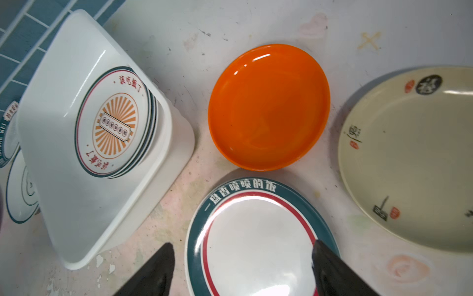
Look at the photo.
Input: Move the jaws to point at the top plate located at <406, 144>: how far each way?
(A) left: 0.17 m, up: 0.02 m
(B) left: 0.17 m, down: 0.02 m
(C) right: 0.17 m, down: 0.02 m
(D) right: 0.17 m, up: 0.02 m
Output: D
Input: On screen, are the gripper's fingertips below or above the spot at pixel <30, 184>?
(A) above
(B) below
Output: B
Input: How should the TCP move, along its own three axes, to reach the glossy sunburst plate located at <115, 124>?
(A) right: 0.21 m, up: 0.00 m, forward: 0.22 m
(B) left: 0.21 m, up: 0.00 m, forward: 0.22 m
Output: B
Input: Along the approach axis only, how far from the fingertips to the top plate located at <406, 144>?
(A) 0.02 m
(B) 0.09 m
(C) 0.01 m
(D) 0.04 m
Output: B
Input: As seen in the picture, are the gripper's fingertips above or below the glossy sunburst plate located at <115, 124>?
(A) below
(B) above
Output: A
